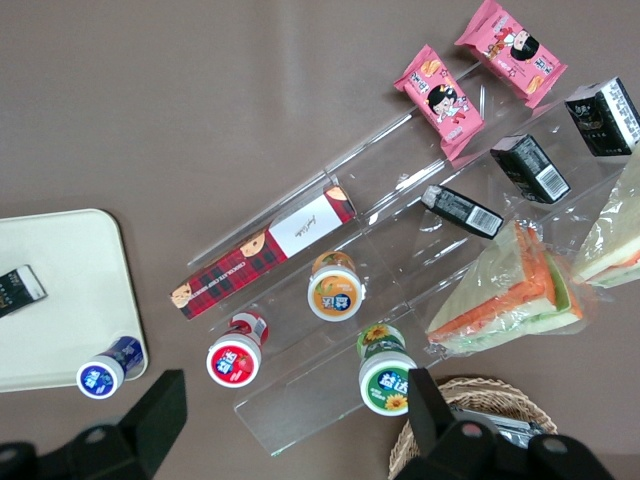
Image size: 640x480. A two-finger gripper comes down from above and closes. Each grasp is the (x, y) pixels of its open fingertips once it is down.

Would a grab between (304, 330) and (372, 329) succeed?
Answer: No

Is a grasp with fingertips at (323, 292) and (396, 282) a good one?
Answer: No

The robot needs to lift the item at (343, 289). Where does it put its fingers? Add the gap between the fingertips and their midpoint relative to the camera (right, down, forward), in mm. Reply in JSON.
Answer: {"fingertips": [[300, 286], [370, 285]], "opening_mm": 75, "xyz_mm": [11, 48, 411]}

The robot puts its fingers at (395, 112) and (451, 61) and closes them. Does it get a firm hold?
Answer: Yes

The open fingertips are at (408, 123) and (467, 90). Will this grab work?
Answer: Yes

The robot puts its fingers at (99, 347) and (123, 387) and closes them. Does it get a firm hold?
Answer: Yes

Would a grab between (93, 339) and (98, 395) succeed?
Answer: Yes

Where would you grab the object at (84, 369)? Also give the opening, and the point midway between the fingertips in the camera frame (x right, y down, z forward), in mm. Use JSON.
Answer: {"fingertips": [[89, 350], [129, 387]], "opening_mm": 76, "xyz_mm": [-300, 180, 534]}

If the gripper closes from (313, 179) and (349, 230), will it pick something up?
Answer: No

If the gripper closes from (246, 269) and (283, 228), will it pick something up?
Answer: No

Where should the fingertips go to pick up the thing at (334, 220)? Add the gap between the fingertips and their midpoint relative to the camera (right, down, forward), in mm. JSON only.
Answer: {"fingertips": [[248, 227], [278, 271]], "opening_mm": 65, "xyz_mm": [-73, 11, 465]}

